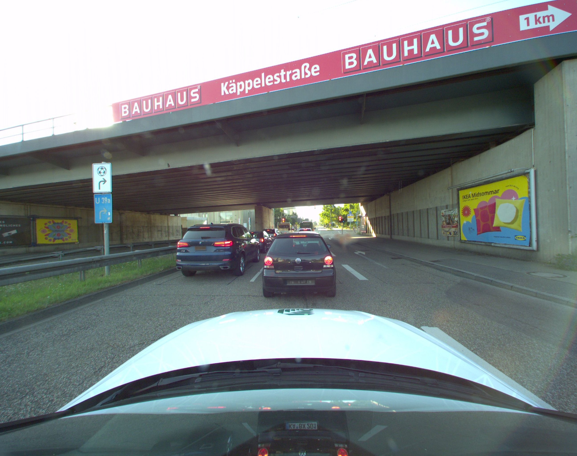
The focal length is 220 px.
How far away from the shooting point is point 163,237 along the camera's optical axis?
38351 mm

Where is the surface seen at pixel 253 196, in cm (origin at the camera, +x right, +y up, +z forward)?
(-424, 322, 2371)

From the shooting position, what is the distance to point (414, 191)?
53.4ft

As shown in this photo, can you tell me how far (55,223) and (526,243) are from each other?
36.2 metres

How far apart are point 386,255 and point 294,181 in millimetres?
8438

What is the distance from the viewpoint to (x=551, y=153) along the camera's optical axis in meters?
6.78

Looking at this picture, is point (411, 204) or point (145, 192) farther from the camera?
point (145, 192)

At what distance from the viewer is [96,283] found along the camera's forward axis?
18.2 feet

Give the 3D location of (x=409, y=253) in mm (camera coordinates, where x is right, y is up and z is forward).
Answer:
(5955, -1343, 10965)

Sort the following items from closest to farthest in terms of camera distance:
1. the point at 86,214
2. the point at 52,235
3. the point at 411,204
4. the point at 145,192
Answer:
the point at 411,204 → the point at 145,192 → the point at 52,235 → the point at 86,214

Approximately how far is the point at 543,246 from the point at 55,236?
36332 mm

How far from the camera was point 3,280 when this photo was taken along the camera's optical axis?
12.4 feet

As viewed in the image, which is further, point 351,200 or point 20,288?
point 351,200

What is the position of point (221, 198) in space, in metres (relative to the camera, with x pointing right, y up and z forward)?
(-7.91, 3.07, 23.91)

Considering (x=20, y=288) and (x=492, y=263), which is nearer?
(x=20, y=288)

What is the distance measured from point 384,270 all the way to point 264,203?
25.0m

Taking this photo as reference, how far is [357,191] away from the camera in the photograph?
74.1ft

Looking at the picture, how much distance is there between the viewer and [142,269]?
7.23m

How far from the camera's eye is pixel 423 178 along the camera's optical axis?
14902 mm

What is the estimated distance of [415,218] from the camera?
1627 cm

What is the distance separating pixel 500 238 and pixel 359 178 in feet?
30.5

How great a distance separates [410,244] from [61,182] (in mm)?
23784

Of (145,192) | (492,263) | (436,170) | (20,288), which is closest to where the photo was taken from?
(20,288)
